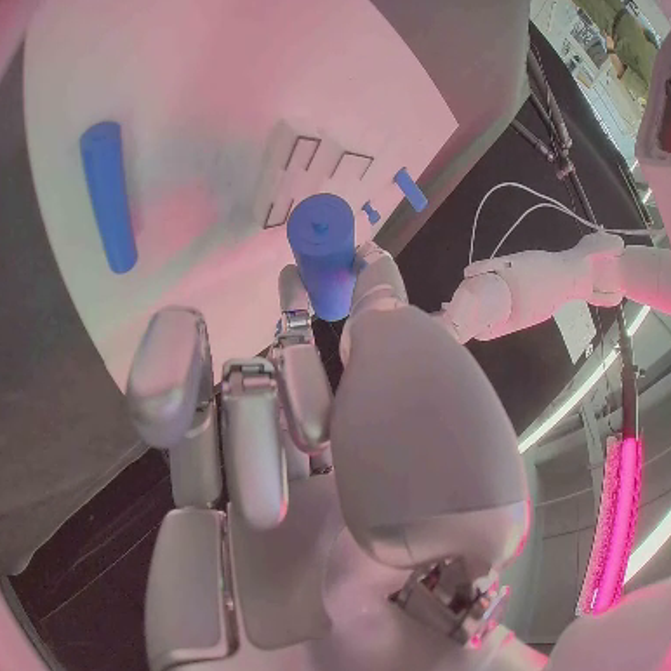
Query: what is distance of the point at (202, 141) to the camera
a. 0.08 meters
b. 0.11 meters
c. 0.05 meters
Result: a.
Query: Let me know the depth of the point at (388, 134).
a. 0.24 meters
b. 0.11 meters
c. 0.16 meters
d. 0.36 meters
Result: c.
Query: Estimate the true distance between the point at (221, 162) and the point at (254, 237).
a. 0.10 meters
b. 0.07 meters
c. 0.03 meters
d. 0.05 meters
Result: b.
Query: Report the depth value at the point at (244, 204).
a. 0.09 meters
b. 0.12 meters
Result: b.
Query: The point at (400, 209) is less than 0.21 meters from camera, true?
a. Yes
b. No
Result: b.
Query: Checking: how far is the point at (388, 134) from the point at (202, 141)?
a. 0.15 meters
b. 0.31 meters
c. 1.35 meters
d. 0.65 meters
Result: a.
